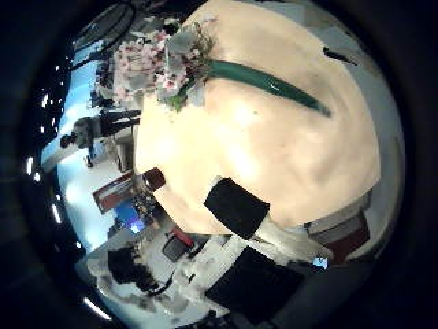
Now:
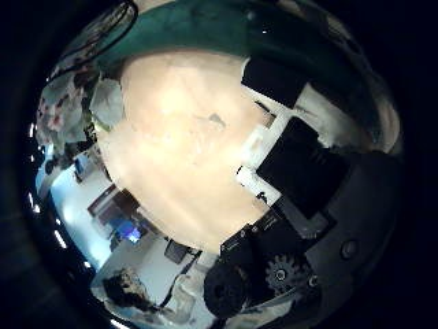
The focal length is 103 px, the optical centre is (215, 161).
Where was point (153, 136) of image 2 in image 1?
[224, 117]
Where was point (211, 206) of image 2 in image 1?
[245, 158]
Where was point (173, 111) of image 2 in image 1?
[240, 108]
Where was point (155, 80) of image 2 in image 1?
[233, 93]
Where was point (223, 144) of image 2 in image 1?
[259, 122]
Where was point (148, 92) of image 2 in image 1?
[228, 97]
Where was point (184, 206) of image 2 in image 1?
[224, 164]
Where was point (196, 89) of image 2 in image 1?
[252, 102]
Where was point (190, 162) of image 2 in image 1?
[242, 130]
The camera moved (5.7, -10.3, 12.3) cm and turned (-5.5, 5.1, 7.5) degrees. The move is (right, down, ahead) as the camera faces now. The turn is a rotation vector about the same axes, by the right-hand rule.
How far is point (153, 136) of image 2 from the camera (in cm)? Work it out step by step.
In image 1: (224, 117)
Lens distortion: too large to triangulate
Depth by eye ≈ 10.7 cm
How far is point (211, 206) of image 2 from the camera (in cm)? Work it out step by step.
In image 1: (245, 158)
Lens distortion: small
Without the rotation = (245, 158) rotated by (5.5, -5.1, -7.5) degrees = (234, 145)
Disparity in y = 145 − 206 = -61 px
Pixels from centre = 145 − 161 = -16 px
Depth = (focal length × move down − pixels from centre × move ahead) / disparity = (103 × (-10.3) − (-16) × 12.3) / (-61) = (-1060.9 − (-196.8)) / (-61) = -864.1 / (-61) = 14.2 cm
